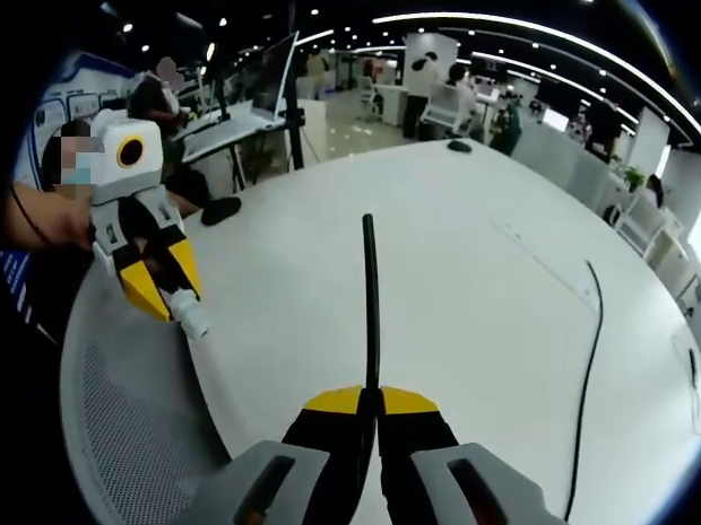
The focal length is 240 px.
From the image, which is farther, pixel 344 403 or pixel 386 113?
pixel 386 113

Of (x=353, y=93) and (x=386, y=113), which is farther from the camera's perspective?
(x=353, y=93)

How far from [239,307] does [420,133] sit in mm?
3399

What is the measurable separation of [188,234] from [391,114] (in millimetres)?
4004

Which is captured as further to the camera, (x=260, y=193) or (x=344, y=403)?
(x=260, y=193)

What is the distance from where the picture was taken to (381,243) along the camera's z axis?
39.4 cm

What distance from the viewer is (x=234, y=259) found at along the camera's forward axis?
0.374 metres

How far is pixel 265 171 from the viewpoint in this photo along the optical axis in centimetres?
216.7

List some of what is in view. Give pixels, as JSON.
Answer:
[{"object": "cable", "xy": [370, 296]}]

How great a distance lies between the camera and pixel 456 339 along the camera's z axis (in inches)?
10.56

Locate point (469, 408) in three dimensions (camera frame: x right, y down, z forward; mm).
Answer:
(130, 161, 204)

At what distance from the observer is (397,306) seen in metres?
0.306

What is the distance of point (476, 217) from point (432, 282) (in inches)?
9.08

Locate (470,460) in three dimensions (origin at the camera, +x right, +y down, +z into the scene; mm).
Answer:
(31, 53, 41)

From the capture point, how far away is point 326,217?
44.8 centimetres

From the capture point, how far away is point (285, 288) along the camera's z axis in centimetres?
33.0

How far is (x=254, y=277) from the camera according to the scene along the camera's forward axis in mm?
345

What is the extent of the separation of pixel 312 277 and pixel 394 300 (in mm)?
121
